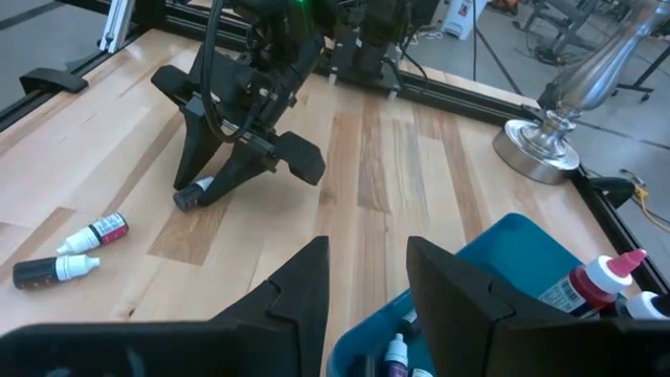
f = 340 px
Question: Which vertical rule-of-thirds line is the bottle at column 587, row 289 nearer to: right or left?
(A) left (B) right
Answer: B

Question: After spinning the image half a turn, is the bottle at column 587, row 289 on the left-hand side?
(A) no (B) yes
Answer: B

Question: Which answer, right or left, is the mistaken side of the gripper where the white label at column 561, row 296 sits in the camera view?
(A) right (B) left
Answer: B

